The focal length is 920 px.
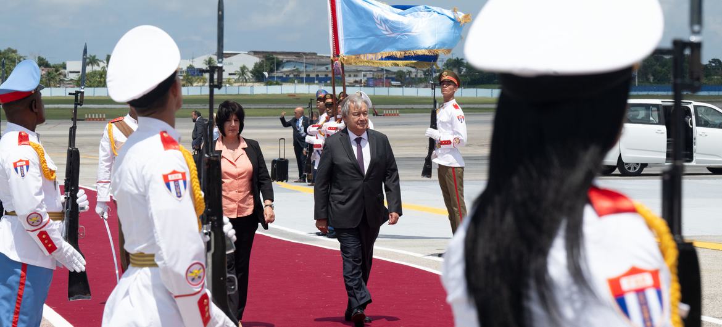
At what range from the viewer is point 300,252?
11336 millimetres

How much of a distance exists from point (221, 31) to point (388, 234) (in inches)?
344

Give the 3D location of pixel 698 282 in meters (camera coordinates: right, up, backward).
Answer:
(0.73, -0.26, -1.98)

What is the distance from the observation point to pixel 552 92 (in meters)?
1.69

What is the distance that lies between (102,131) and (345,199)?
41.7 metres

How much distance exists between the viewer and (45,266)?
5.04m

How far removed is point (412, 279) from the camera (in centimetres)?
934

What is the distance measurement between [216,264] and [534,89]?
241cm

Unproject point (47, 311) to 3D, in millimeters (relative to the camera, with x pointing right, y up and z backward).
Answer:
(-2709, -1276, -7902)

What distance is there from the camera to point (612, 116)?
1.73 metres

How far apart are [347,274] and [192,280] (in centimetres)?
423

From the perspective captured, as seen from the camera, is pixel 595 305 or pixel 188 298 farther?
pixel 188 298

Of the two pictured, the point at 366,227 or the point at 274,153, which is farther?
the point at 274,153

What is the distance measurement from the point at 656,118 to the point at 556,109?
21831 mm

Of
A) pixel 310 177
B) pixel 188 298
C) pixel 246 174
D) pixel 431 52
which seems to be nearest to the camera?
pixel 188 298

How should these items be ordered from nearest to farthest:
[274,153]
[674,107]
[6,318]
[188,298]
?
1. [674,107]
2. [188,298]
3. [6,318]
4. [274,153]

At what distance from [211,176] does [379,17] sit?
8802mm

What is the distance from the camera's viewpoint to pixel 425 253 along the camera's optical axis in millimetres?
11023

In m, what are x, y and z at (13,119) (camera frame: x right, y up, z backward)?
(-1.98, 0.25, -5.20)

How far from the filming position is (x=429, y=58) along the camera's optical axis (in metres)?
13.0

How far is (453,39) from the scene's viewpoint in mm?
13219

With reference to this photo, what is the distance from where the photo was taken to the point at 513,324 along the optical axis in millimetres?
1755

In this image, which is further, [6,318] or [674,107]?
[6,318]
